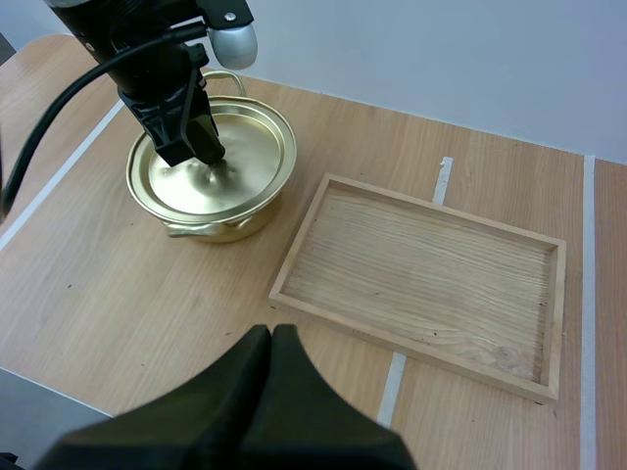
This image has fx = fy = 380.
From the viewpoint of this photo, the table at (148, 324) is 372mm away.
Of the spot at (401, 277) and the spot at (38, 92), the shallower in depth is the spot at (401, 277).
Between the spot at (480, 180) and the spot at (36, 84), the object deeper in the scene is the spot at (36, 84).
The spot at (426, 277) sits 383mm from the camera.
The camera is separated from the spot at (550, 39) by 370mm.
